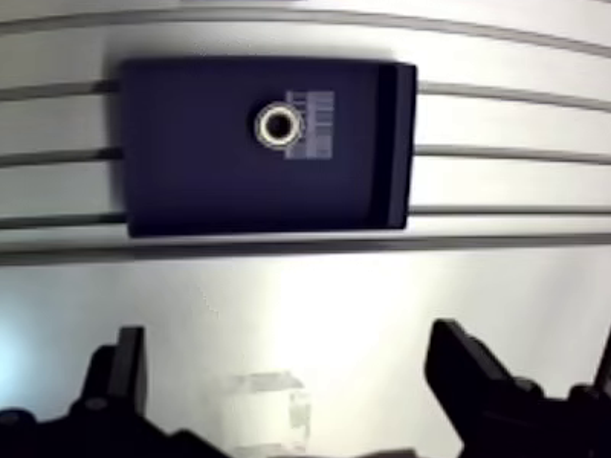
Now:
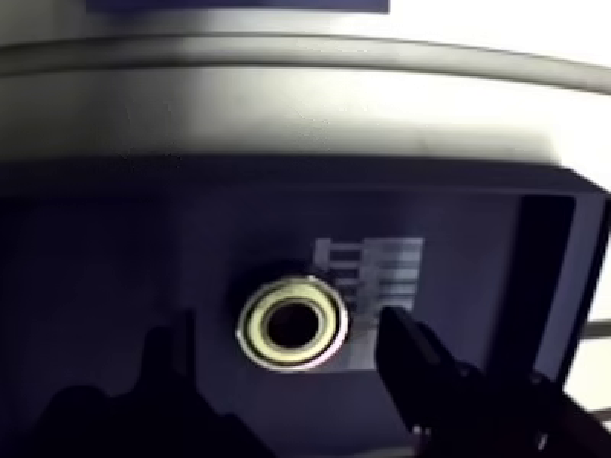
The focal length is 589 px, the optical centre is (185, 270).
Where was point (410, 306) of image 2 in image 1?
[330, 124]
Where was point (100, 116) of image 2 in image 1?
[194, 40]
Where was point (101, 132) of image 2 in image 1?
[195, 46]
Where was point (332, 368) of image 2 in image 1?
[298, 156]
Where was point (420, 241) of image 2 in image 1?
[333, 93]
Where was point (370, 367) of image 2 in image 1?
[315, 156]
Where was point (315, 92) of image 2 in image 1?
[282, 31]
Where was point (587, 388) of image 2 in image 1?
[444, 188]
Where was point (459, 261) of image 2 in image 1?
[352, 104]
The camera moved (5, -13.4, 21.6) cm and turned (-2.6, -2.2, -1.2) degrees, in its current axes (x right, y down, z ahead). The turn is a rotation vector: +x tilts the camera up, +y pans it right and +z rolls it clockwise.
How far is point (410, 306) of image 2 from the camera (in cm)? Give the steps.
Match in image 1: (330, 124)
Lens distortion: too large to triangulate
Estimated depth ≈ 18.7 cm
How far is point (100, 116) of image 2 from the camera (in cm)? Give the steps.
Match in image 1: (194, 40)
Lens distortion: too large to triangulate
Estimated depth ≈ 16.7 cm
